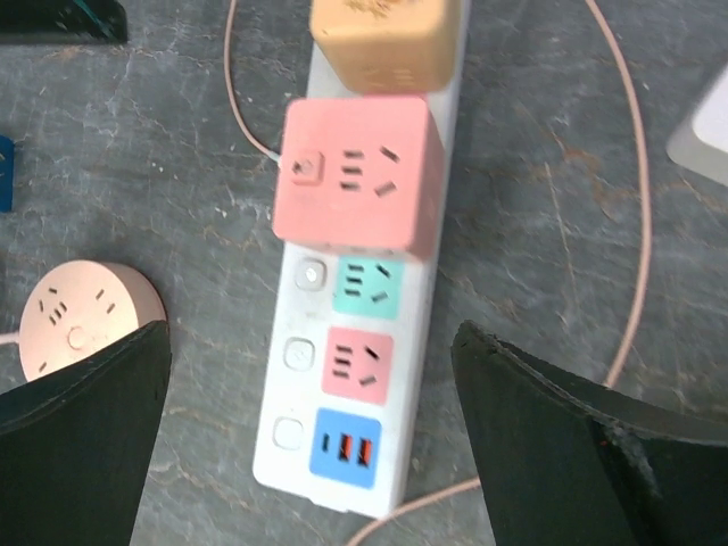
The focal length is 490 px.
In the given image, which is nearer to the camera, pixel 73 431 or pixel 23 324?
pixel 73 431

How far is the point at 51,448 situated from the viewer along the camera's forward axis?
77 mm

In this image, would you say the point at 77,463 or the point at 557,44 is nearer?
the point at 77,463

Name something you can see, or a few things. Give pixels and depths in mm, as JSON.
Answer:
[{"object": "pink cube plug", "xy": [353, 171], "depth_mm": 194}, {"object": "long white power strip", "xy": [314, 377], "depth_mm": 252}]

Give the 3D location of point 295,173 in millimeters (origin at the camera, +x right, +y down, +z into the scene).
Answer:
(-28, -40, 198)

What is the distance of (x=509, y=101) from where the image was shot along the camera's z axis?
0.269 m

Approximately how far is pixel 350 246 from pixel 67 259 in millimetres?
254

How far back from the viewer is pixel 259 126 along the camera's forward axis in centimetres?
30.6

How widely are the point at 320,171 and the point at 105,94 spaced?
24.0 centimetres

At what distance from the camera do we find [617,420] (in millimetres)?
79

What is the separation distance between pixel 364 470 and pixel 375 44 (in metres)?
0.195

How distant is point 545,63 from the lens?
266 mm

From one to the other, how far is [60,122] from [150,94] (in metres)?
0.083

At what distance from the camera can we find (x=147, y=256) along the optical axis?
31.9 centimetres

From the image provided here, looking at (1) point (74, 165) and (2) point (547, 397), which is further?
(1) point (74, 165)

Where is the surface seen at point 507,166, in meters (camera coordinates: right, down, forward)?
(0.075, -0.056, 0.267)

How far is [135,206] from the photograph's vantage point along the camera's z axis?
1.067 ft

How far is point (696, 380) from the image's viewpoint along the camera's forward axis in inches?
9.40
